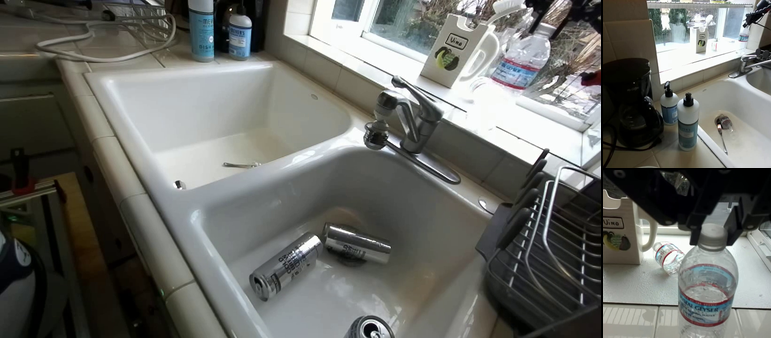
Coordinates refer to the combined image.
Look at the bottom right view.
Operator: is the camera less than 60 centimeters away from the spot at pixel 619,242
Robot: yes
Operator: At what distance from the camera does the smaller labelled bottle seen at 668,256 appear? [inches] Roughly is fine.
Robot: Roughly 16 inches from the viewpoint.
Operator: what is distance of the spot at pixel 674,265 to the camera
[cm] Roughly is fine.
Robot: Roughly 41 centimeters from the viewpoint.
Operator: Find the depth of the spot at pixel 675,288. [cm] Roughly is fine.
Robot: About 39 centimeters.
